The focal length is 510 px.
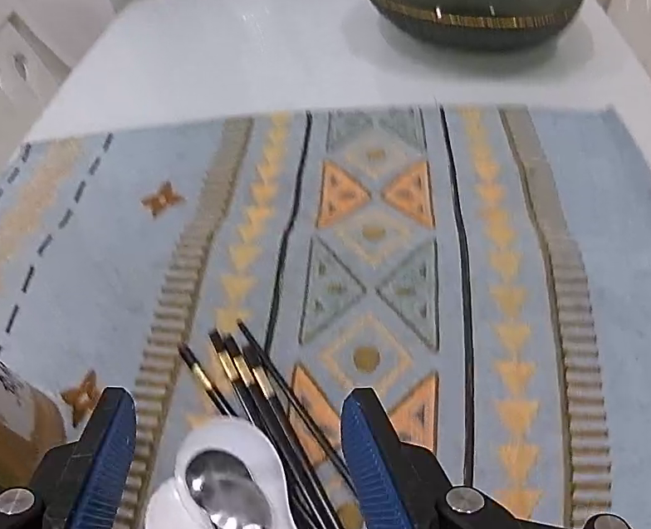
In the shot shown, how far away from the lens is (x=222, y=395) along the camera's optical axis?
0.315 metres

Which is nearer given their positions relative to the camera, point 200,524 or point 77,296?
point 200,524

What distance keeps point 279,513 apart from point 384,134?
0.344 meters

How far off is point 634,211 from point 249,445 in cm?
34.6

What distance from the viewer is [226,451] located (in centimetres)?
28.2

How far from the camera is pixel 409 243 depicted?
0.372m

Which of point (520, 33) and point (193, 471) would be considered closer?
point (193, 471)

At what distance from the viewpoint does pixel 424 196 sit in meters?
0.414

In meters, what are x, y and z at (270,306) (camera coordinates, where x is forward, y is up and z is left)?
(0.359, -0.029, 0.039)

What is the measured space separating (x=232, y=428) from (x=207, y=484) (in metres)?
0.037

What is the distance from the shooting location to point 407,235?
37.9 centimetres

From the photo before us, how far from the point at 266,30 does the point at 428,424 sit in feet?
1.851

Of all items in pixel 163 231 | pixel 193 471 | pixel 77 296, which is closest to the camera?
pixel 193 471

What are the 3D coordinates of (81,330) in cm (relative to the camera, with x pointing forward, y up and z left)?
(36.7, -5.2, 18.9)

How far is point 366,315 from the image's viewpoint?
0.345 m

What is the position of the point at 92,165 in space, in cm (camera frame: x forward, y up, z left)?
(51.2, 11.0, 25.2)

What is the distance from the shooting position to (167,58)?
64.6 centimetres

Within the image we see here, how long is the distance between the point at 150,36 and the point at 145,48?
0.044 meters

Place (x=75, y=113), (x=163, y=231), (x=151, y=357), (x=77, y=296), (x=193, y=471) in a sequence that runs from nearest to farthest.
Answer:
(x=193, y=471) → (x=151, y=357) → (x=77, y=296) → (x=163, y=231) → (x=75, y=113)

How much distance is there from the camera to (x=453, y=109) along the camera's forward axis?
1.577 ft

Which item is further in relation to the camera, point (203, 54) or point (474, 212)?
point (203, 54)

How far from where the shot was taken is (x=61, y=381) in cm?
34.0

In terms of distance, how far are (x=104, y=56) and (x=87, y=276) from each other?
468 mm
